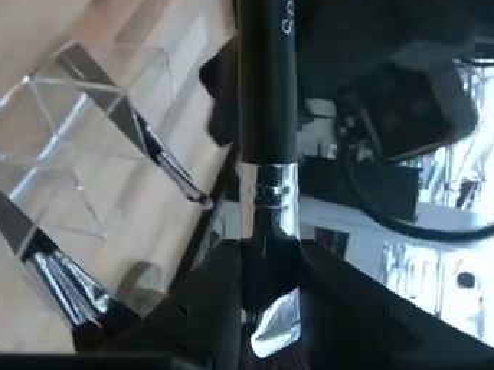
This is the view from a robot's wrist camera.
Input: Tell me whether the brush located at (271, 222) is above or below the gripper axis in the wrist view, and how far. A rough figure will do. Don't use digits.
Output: one centimetre up
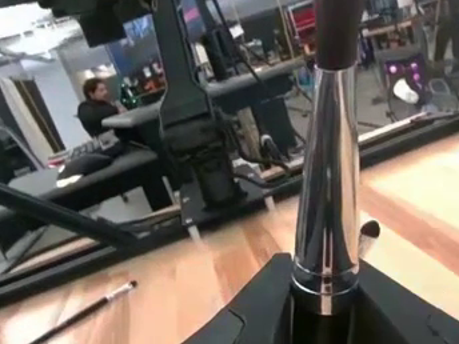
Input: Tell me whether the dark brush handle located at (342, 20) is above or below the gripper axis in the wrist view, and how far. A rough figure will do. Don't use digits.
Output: six centimetres up
